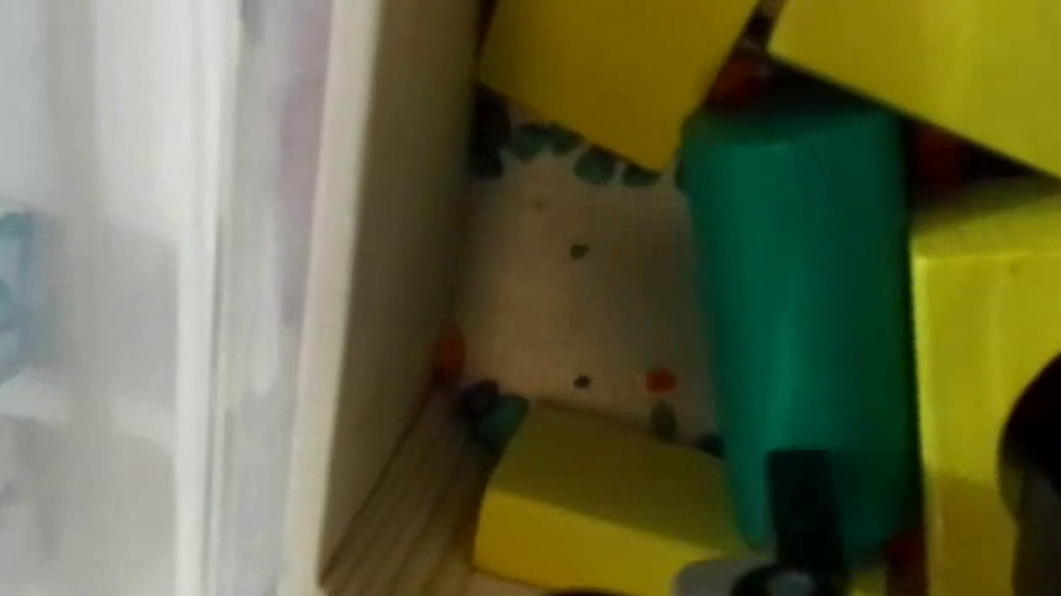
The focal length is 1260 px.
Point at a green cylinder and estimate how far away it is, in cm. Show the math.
Pixel: (790, 162)
Edges: (707, 335), (909, 317)
Apparent span = sqrt((909 - 707)^2 + (335 - 317)^2) = 203 px
True span ≈ 2.7 cm
Depth = focal length * true span / apparent span = 1260 * 2.7 / 203 = 16.8 cm
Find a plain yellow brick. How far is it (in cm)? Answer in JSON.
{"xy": [1027, 19], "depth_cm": 14.4}
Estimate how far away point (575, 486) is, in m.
0.183
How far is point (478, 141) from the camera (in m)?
0.185
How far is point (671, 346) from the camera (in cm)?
19.6
